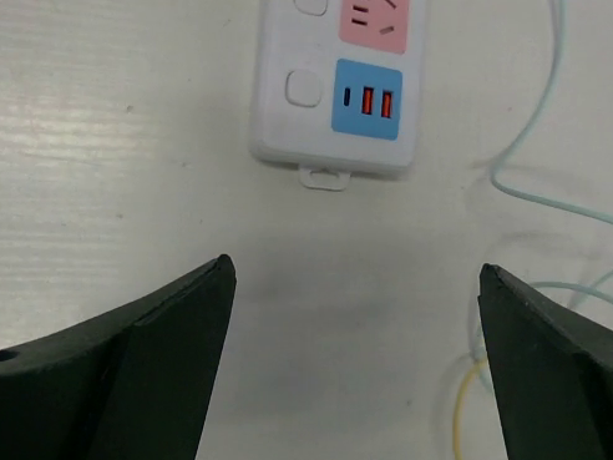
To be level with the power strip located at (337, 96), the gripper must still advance 4.0 in.
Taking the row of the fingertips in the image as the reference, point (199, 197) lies above it.
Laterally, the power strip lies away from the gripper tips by 0.5 in to the left.
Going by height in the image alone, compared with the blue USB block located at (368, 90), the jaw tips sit lower.
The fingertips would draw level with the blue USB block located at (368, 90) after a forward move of 4.4 in.
